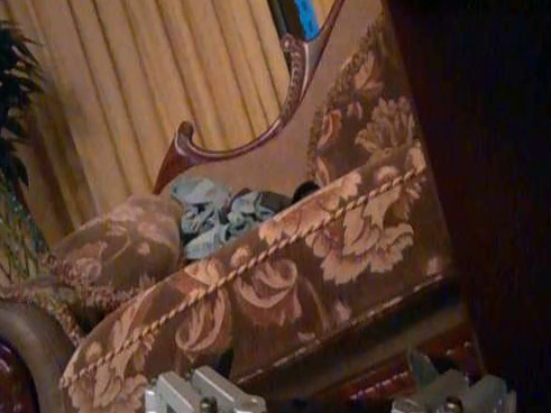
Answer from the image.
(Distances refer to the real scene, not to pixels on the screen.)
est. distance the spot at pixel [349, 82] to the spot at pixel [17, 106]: 194.8 centimeters
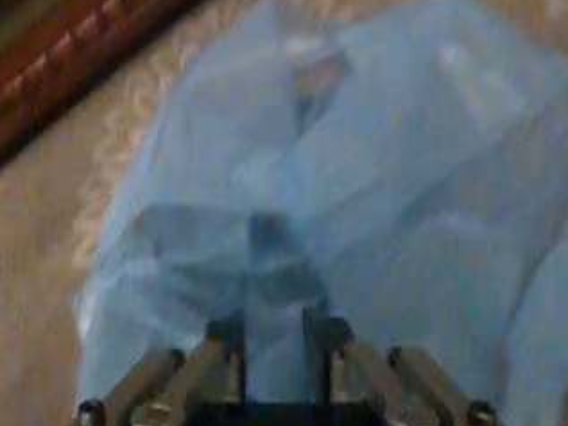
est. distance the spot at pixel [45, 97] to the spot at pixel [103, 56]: 9.3 centimeters
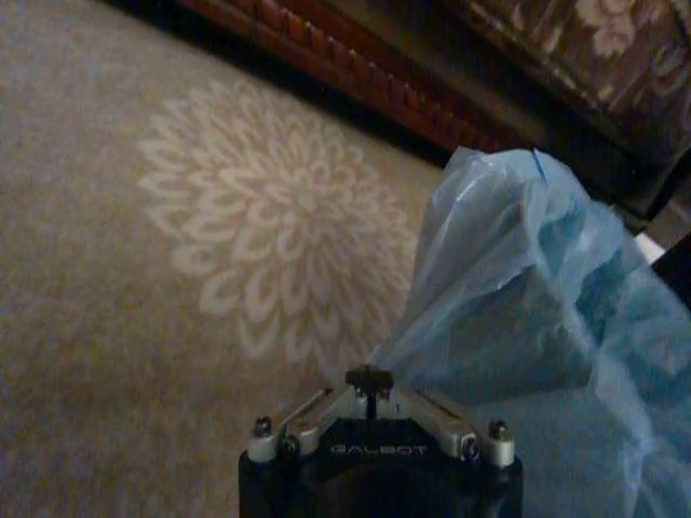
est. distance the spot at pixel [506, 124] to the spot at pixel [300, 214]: 51.8 centimeters
